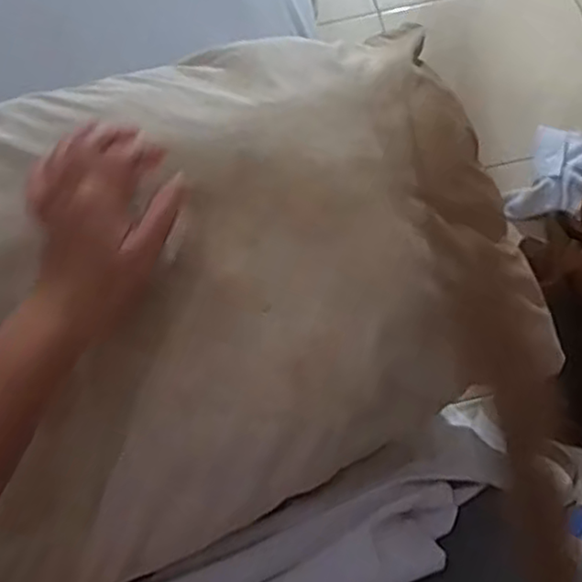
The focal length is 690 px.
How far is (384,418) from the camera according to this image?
1.714 feet

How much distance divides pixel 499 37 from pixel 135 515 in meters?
1.166

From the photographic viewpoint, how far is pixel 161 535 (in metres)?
0.490

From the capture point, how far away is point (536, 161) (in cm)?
120.9

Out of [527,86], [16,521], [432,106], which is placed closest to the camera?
[16,521]

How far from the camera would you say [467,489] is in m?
0.591

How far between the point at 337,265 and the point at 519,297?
7.45 inches

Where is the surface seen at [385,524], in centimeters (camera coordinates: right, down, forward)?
(7.1, 17.4, 53.2)

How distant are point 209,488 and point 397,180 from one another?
0.261m

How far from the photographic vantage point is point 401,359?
51.3 cm

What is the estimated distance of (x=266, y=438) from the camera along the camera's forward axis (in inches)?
19.38

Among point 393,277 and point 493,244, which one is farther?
point 493,244

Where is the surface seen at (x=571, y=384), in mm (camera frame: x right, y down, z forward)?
(418, 137, 1038)

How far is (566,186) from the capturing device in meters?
1.178

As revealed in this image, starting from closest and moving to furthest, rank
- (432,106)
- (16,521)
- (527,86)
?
1. (16,521)
2. (432,106)
3. (527,86)

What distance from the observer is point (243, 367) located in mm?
482

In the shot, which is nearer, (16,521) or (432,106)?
(16,521)

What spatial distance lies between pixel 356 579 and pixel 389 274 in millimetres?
220

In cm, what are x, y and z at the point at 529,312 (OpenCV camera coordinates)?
(20.2, 1.7, 58.6)

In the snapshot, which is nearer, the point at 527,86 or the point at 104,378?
the point at 104,378

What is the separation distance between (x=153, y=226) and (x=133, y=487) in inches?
7.11

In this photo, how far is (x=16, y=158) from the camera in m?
0.520

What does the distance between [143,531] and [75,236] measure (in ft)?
0.683
